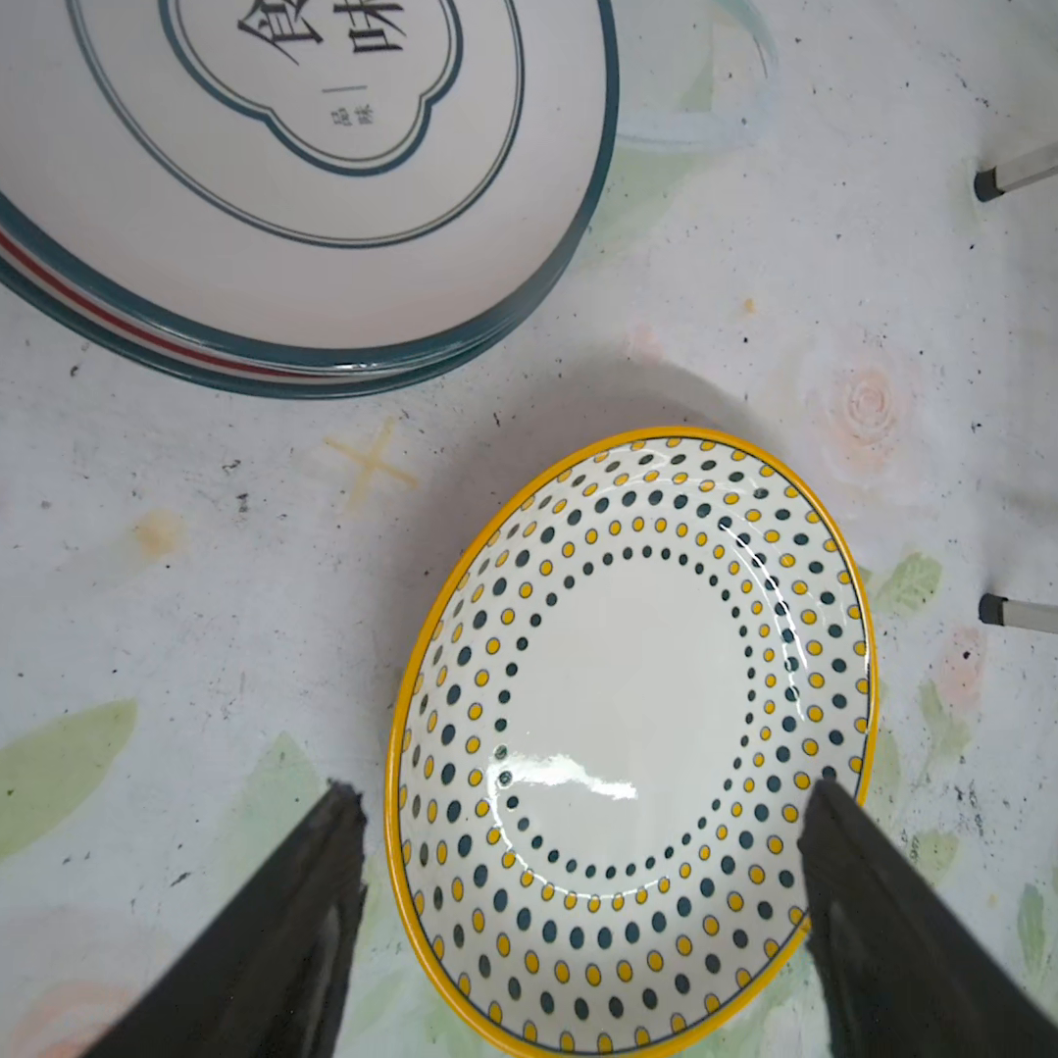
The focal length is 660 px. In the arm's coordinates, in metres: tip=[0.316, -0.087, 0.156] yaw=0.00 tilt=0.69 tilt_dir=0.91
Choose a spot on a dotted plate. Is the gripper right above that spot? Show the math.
Dotted plate: pixel (640, 688)
Going straight down, the gripper lands at: (381, 636)
Gap right in the picture ≈ 0.101 m
Gap up in the picture ≈ -0.028 m
Picture right, in the arm's axes = (cos(yaw), sin(yaw)) = (cos(0.00), sin(0.00)) = (1.000, 0.000)
Picture up, in the arm's axes = (-sin(yaw), cos(yaw)) = (0.000, 1.000)
Move = gap right * picture right + gap up * picture up = 0.101 * (1.000, 0.000) + (-0.028) * (0.000, 1.000) = (0.101, -0.028) m
New position = tip + move = (0.316, -0.087) + (0.101, -0.028) = (0.417, -0.115) m
Length of the move = sqrt(0.101^2 + (-0.028)^2) = 0.105 m
Lined up (within 0.02 m)? 0.105 >= 0.02, so no
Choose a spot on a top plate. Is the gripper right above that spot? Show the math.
Top plate: pixel (274, 105)
Going straight down, the gripper lands at: (381, 636)
Gap right in the picture ≈ -0.039 m
Gap up in the picture ≈ 0.142 m
Picture right, in the arm's axes = (cos(yaw), sin(yaw)) = (cos(0.00), sin(0.00)) = (1.000, 0.000)
Picture up, in the arm's axes = (-sin(yaw), cos(yaw)) = (0.000, 1.000)
Move = gap right * picture right + gap up * picture up = -0.039 * (1.000, 0.000) + 0.142 * (0.000, 1.000) = (-0.039, 0.142) m
New position = tip + move = (0.316, -0.087) + (-0.039, 0.142) = (0.277, 0.055) m
Length of the move = sqrt((-0.039)^2 + 0.142^2) = 0.147 m
Lined up (within 0.02 m)? 0.147 >= 0.02, so no
